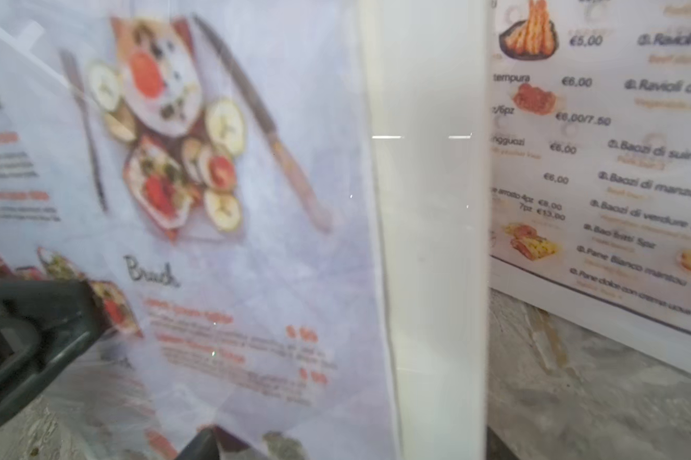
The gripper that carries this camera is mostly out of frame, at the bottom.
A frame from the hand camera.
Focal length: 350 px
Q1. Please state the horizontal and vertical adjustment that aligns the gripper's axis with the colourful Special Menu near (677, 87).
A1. Move the gripper 0.104 meters right and 0.081 meters up.

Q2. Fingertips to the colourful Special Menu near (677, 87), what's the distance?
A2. Something like 0.144 meters.

